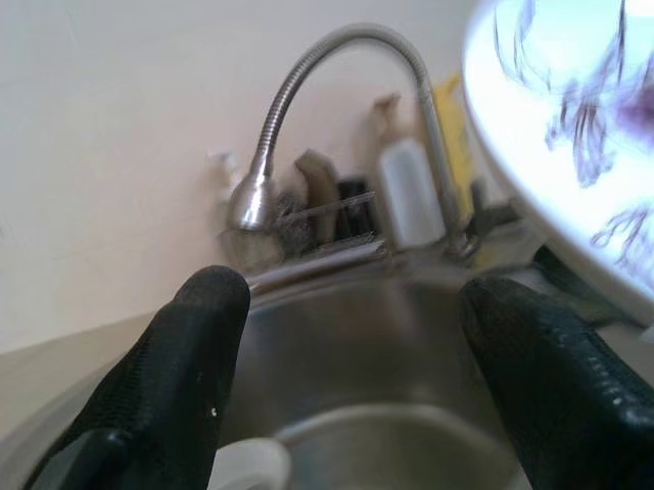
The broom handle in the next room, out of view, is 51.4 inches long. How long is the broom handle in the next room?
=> The broom handle is 51.4 inches long.
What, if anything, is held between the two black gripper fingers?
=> Nothing, the gripper is empty
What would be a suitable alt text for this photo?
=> Two black gripper fingers reach over a metal sink with a flexible-necked faucet and a patterned white dish at the upper right.
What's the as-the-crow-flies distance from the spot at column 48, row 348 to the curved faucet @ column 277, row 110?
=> 0.484 m
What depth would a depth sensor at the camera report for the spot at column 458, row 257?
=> 0.468 m
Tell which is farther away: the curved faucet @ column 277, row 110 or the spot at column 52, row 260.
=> the spot at column 52, row 260
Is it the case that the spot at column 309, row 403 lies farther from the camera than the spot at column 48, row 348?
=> no
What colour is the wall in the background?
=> The wall is a pale off-white.
